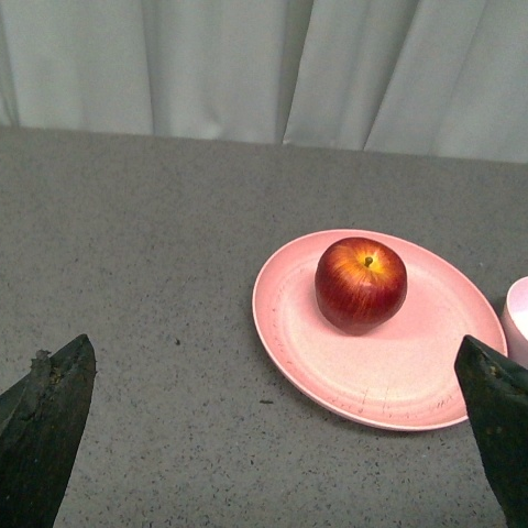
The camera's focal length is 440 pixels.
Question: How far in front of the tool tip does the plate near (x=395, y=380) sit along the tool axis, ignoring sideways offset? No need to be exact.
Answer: About 199 millimetres

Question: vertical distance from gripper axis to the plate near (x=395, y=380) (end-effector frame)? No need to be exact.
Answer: 202 millimetres down

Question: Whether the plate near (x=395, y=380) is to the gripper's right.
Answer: Yep

